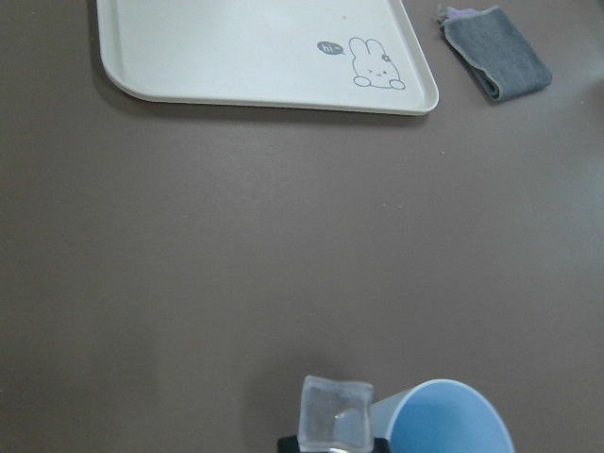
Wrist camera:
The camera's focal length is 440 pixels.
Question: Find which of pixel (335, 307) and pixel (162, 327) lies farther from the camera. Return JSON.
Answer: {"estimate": "pixel (335, 307)"}

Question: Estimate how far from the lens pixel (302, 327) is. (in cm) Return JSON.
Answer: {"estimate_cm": 29.5}

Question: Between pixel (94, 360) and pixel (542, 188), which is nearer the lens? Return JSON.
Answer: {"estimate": "pixel (94, 360)"}

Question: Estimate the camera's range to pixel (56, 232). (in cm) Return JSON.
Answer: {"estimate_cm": 26.0}

